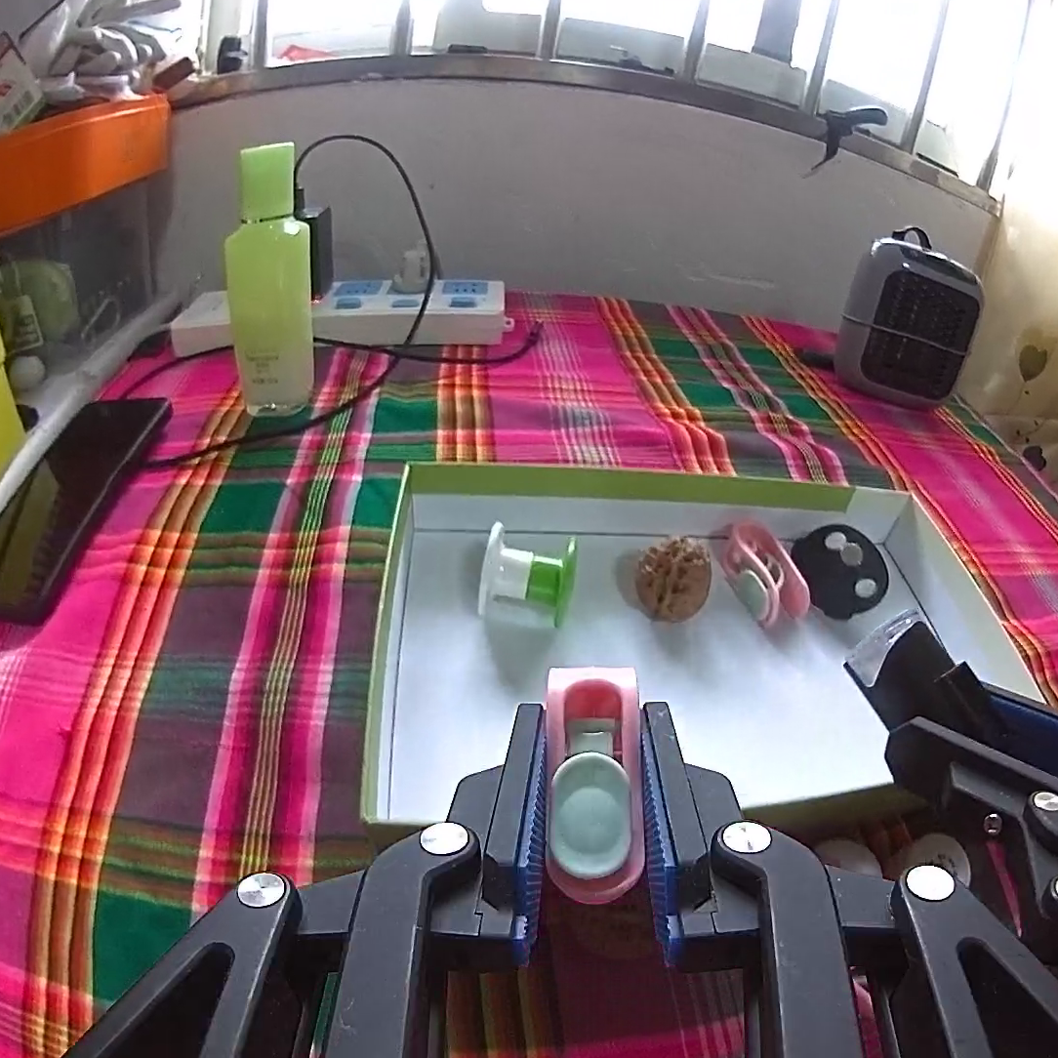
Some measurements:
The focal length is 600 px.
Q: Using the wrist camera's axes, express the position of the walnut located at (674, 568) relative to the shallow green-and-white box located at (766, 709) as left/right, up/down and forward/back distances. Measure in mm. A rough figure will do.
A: left: 34 millimetres, then up: 52 millimetres, then forward: 6 millimetres
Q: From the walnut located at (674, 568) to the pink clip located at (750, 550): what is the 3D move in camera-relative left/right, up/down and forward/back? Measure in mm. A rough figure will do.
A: right: 36 millimetres, then up: 7 millimetres, then forward: 28 millimetres
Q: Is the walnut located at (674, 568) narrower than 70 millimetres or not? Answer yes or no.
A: yes
